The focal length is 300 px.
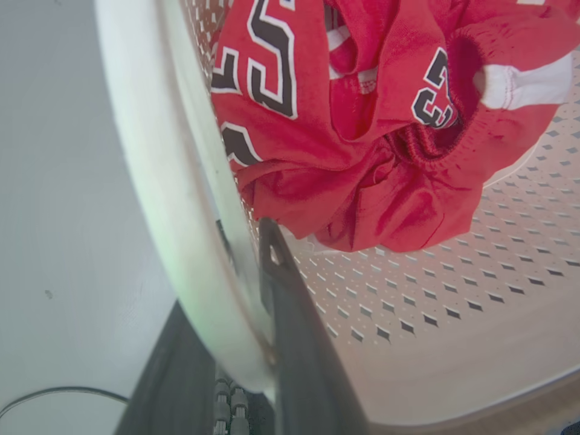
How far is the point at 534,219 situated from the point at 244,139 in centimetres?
23.2

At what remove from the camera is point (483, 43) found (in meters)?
0.18

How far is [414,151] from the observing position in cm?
21.0

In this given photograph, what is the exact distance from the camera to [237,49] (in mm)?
144

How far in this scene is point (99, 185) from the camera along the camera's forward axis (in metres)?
0.38

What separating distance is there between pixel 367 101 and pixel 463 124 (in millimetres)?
78

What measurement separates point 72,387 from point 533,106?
62.3 cm

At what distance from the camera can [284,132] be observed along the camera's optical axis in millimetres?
160

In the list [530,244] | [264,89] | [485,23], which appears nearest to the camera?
[264,89]

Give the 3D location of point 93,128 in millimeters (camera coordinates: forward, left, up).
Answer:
(374, 269, 123)

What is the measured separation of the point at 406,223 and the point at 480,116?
8.6 centimetres

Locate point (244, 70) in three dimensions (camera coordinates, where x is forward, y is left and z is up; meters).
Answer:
(0.147, 0.023, 0.075)

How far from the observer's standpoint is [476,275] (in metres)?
0.22

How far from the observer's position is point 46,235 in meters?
0.38

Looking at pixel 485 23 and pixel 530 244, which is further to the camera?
pixel 530 244

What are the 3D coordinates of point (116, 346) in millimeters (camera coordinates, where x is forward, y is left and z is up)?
(413, 256, -192)

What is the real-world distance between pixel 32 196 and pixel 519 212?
1.835 feet

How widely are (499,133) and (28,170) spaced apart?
53.2 cm

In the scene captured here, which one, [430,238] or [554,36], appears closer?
[554,36]

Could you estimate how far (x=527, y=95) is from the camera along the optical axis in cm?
19.5

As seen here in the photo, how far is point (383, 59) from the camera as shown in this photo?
16.4cm

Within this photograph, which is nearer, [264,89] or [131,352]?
[264,89]

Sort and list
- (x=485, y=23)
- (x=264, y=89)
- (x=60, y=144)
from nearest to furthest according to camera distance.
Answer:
(x=264, y=89) → (x=485, y=23) → (x=60, y=144)
